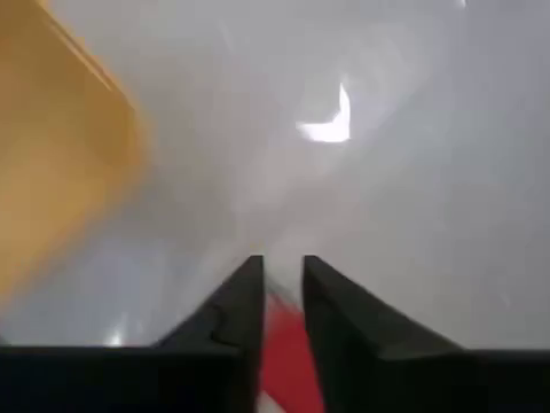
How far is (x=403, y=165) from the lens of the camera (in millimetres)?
312

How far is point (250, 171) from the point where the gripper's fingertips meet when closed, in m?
0.183

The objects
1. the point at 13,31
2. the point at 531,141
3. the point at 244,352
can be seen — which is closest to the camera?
the point at 244,352

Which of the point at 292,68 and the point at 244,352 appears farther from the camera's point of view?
the point at 292,68

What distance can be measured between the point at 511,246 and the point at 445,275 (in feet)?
0.224

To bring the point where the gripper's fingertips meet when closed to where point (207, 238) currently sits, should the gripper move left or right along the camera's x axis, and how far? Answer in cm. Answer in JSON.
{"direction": "left", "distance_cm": 5.5}

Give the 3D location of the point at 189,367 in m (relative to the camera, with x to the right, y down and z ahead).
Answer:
(-0.008, 0.015, 0.033)

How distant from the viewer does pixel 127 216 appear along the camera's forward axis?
26.8cm

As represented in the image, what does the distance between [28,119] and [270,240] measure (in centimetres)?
19.4

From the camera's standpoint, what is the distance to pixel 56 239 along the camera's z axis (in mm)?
256

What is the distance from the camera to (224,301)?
0.074m

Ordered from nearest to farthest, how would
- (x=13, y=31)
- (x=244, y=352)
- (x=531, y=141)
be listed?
(x=244, y=352) < (x=13, y=31) < (x=531, y=141)

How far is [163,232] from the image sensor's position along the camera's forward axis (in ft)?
0.900

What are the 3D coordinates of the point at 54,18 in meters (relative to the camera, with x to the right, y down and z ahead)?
(-0.154, -0.131, 0.249)

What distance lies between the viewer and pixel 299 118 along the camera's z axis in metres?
0.292

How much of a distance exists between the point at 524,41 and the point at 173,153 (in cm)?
31.2

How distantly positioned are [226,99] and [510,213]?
26.3 cm

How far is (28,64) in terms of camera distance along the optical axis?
0.798 feet

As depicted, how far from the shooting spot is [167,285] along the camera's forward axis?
0.277 m

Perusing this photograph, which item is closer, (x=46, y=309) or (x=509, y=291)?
(x=46, y=309)

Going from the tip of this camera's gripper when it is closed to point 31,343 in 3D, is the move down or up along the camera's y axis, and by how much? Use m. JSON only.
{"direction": "down", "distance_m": 0.081}

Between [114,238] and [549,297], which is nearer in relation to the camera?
[114,238]

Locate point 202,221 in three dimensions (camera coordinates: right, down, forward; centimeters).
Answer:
(-5.6, 1.2, 28.0)

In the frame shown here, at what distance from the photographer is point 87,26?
0.256 meters

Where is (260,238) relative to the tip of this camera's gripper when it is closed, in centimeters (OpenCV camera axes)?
(-1.5, 0.5, 18.0)

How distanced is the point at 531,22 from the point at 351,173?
8.18 inches

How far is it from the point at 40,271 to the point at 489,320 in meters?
0.371
